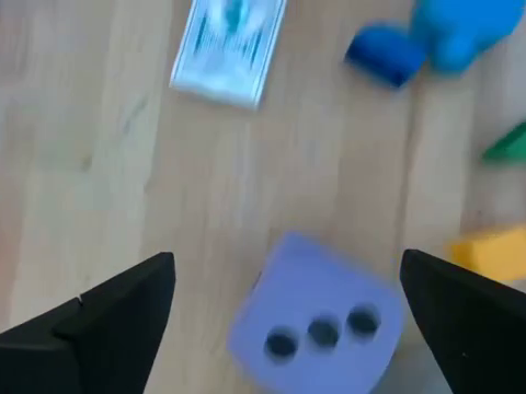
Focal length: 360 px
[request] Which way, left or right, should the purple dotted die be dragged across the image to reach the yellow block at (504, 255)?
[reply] right
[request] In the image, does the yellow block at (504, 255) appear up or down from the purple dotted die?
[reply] up
